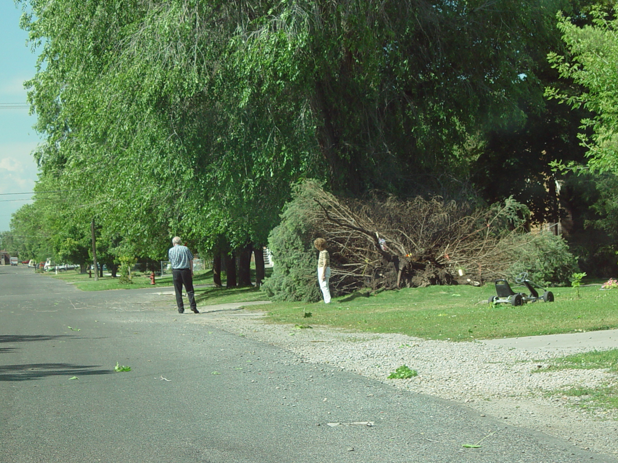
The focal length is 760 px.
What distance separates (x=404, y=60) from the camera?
21402mm

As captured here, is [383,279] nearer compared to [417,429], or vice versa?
[417,429]

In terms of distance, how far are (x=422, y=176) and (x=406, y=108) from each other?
2145mm

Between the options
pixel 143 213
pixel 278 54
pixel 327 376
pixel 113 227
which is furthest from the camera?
pixel 113 227

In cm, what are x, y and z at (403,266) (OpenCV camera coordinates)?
(267, 98, 2135)

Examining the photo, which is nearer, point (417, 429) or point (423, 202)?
point (417, 429)

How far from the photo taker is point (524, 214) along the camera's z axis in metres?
23.6

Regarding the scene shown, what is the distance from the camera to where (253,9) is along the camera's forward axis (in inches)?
800

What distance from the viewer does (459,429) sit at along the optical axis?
619 cm

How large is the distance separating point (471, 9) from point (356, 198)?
672cm

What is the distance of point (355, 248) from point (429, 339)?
10.2 m

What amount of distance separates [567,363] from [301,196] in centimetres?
1308

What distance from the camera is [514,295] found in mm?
15872

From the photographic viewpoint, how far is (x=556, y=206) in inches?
1254

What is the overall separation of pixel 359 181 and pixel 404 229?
2456 mm

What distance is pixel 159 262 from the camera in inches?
3035

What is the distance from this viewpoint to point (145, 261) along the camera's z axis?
239ft

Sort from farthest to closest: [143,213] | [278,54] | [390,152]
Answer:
1. [143,213]
2. [390,152]
3. [278,54]

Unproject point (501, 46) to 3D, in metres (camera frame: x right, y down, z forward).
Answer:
(5.84, -5.63, 22.71)

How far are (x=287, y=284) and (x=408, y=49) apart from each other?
7907mm

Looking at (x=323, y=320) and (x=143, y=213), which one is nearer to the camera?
(x=323, y=320)

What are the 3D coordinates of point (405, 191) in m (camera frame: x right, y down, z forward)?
(2.88, -1.18, 22.49)

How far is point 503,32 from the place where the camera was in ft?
73.4
